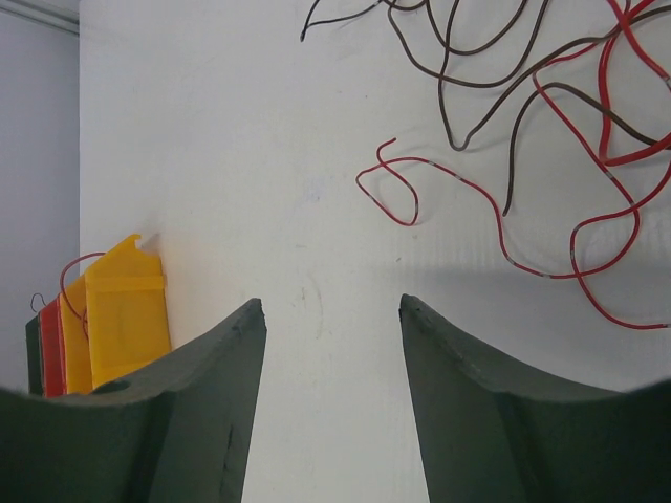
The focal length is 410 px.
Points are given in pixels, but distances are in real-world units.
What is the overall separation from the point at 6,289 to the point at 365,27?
759mm

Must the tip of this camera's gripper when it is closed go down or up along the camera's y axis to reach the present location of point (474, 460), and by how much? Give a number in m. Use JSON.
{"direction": "down", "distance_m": 0.019}

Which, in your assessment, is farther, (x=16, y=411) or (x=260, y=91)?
(x=260, y=91)

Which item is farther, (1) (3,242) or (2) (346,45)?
(1) (3,242)

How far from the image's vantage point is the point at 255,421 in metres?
0.33

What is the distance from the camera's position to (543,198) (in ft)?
0.58

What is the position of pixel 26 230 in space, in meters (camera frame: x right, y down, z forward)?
(-0.544, -0.048, 0.710)

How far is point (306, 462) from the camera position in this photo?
11.27 inches

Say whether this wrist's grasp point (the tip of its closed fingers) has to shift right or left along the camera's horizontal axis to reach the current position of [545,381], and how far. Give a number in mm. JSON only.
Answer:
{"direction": "right", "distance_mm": 39}

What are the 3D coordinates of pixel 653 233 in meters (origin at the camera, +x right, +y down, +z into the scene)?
(0.117, -0.009, 0.149)

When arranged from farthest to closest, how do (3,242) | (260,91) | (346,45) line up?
(3,242), (260,91), (346,45)

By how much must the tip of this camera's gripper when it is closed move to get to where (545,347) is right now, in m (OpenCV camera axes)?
(0.092, 0.022, 0.027)

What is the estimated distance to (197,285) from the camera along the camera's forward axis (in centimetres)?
39.9

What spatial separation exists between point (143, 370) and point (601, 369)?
6.53 inches

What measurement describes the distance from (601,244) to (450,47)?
12.1 centimetres

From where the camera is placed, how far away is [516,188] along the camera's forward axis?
0.605ft

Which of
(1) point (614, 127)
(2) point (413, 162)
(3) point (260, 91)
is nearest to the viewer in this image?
(1) point (614, 127)

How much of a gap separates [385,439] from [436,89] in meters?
0.20

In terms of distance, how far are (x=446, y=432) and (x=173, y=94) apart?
0.45 m

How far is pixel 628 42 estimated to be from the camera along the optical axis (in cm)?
15.5

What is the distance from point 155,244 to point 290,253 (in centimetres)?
24.7

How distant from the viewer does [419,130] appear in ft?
0.72

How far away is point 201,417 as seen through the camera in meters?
0.08

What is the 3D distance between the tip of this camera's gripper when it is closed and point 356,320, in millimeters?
107

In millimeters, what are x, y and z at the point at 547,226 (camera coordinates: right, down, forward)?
(91, -13, 175)

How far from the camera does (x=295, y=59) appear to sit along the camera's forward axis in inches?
11.54

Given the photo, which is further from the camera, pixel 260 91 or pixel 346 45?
pixel 260 91
